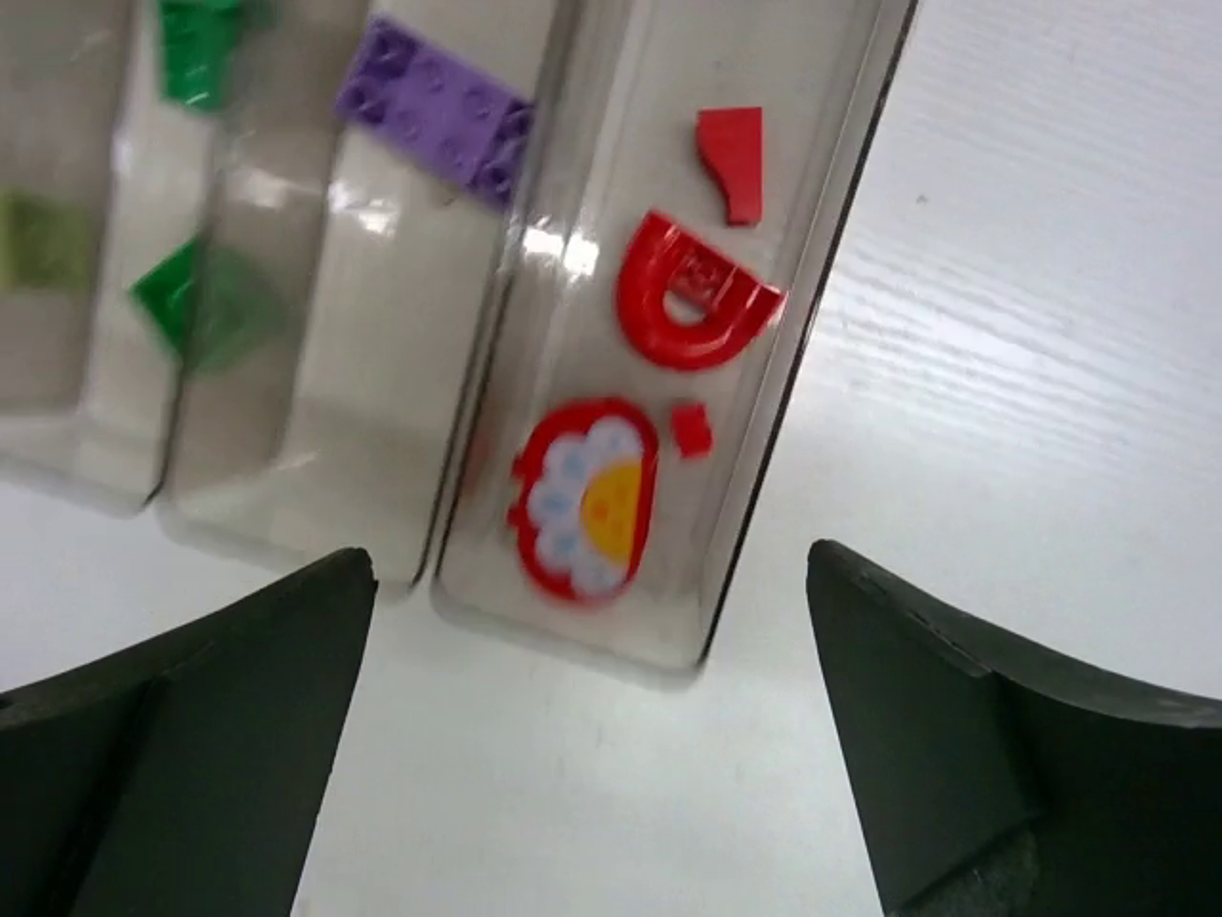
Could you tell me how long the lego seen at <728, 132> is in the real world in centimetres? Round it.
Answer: 3 cm.
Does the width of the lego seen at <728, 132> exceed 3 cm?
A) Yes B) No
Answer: B) No
